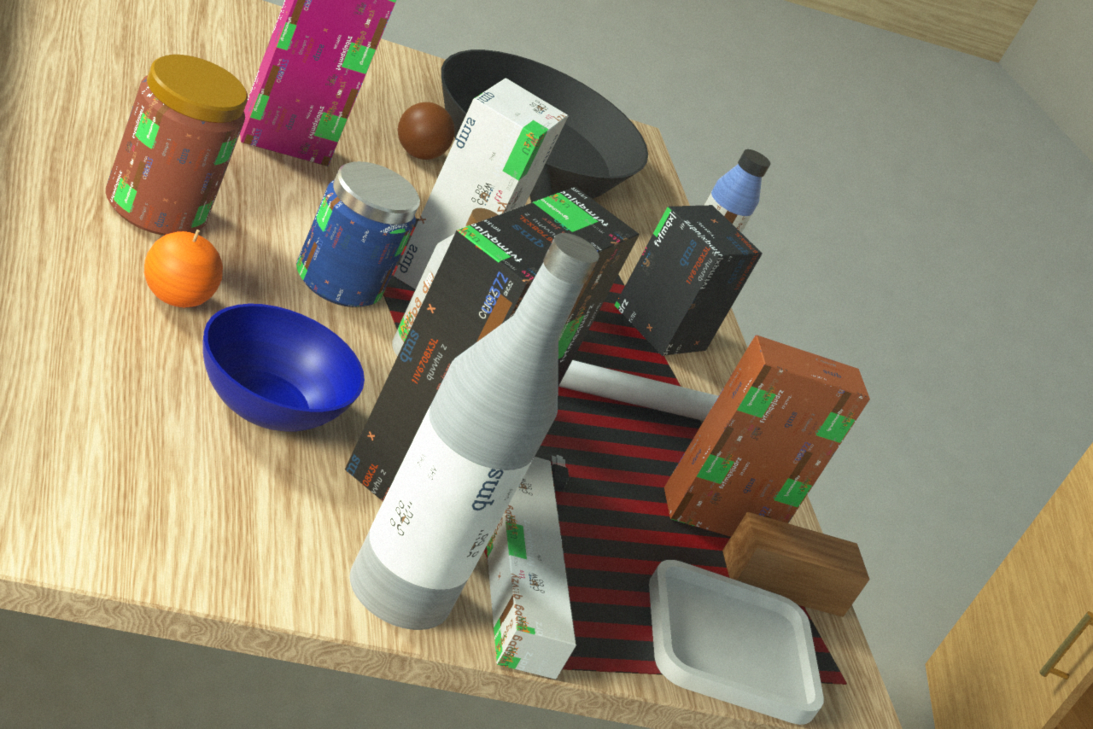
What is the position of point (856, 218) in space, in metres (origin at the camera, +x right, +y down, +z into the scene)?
(0.697, -0.330, 3.952)

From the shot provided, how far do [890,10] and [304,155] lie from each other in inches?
149.21

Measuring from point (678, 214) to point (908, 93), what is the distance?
3.358m

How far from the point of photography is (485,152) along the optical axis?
1473 mm

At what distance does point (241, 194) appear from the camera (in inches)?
61.40

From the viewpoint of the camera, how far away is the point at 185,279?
1.351 metres

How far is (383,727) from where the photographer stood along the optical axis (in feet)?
6.896

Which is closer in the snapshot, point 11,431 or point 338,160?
point 11,431

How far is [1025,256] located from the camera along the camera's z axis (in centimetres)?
420.0

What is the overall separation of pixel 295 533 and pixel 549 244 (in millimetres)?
269

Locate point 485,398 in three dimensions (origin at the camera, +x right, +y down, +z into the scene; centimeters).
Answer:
(-3.8, 2.1, 110.1)

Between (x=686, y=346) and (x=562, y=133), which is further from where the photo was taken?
(x=562, y=133)

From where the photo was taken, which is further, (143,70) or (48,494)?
(143,70)

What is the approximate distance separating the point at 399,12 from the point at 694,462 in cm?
256.3

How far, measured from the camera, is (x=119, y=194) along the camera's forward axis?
143.9cm

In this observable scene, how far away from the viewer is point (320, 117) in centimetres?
163.0

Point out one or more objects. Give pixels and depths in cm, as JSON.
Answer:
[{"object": "tray", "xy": [733, 642], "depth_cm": 133.3}]

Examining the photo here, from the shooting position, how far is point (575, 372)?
1509 mm
